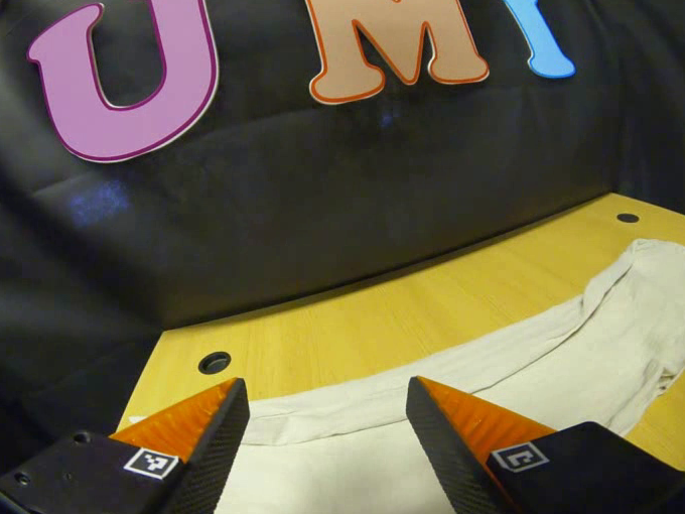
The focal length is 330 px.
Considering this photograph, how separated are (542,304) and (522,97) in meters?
0.41

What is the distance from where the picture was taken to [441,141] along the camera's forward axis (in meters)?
0.45

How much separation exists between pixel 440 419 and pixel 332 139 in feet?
1.30

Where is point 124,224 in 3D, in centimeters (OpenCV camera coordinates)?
(-31.0, -5.0, 38.2)

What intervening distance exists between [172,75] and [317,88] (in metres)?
0.19

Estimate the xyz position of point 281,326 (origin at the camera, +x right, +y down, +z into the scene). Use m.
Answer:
(-0.096, 0.126, 0.499)

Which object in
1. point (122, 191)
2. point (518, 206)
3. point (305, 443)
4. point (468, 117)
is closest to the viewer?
point (305, 443)

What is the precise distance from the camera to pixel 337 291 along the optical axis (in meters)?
0.56

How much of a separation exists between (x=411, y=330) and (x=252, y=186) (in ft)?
1.00

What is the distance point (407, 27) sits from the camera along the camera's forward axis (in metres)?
0.35

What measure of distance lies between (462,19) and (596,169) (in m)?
0.51

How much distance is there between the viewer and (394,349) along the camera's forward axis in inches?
15.14

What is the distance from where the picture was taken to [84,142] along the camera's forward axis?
0.985ft

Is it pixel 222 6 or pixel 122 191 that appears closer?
pixel 222 6

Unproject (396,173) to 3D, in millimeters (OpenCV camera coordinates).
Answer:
(81, -140, 460)

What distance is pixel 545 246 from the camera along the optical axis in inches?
20.57

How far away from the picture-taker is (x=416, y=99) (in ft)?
1.34

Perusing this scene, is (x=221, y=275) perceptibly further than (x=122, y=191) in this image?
Yes

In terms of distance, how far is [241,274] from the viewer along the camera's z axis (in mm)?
483

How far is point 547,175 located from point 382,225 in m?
0.38

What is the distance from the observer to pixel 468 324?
39.3 centimetres

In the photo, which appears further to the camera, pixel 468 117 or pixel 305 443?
pixel 468 117

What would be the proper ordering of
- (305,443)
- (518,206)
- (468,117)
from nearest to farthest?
(305,443) → (468,117) → (518,206)
